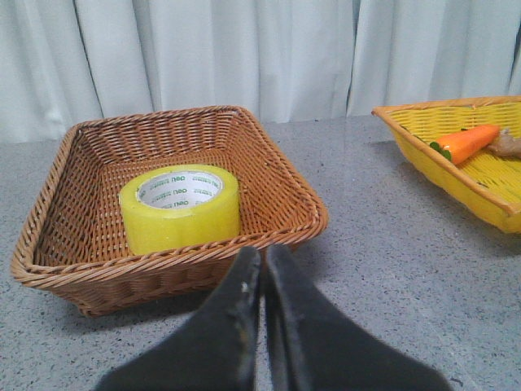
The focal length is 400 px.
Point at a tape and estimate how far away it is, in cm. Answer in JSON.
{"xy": [198, 207], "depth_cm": 34.9}
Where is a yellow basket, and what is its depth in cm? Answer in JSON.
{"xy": [489, 193], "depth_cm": 36.4}
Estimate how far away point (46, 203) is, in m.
0.360
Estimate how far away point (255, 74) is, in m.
0.690
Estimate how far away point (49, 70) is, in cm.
61.3
